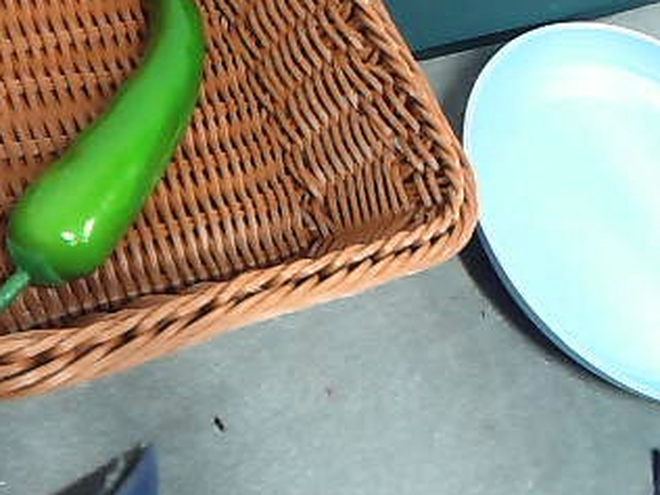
Question: Depth of the point at (132, 260) from the viewer?
Answer: 13.0 inches

Question: How far into the scene is the wicker basket at (354, 92), counting from the camera?
Answer: 14.2 inches

Question: How far does the point at (508, 477) lie from the point of view of this shot?
Answer: 13.9 inches

Question: Can you tell how far the pepper at (113, 145) is from the camera?
Answer: 12.4 inches

